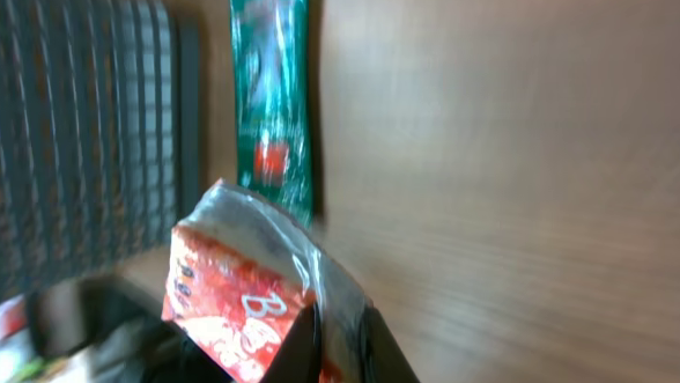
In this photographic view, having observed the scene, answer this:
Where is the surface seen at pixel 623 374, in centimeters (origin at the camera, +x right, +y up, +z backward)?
(18.1, -11.7, -23.7)

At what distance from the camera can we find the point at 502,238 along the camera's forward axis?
27.7 cm

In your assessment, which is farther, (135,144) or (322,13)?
(135,144)

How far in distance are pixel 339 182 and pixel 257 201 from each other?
270mm

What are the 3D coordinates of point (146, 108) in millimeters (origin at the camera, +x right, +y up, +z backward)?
(-247, 106, -476)

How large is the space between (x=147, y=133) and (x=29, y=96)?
128 millimetres

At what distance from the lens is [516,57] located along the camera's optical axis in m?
0.253

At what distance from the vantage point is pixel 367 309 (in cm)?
9.0

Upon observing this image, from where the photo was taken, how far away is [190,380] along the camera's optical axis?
418mm

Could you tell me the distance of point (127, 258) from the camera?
0.501 meters

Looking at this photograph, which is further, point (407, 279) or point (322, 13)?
point (322, 13)

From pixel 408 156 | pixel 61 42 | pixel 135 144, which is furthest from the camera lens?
pixel 135 144

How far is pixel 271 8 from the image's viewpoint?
377 millimetres

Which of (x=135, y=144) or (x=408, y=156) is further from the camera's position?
(x=135, y=144)

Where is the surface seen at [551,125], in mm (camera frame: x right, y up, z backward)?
(140, 44, -245)

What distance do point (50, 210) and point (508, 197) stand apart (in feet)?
1.525

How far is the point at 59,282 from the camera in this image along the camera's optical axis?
43.9 centimetres

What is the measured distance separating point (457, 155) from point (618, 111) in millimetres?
105

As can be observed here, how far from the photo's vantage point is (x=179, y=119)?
519 millimetres

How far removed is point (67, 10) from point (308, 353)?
481 millimetres

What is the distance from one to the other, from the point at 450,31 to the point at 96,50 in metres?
0.385

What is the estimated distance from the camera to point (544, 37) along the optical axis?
240 mm

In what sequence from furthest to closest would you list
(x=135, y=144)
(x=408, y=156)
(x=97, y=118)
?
1. (x=135, y=144)
2. (x=97, y=118)
3. (x=408, y=156)
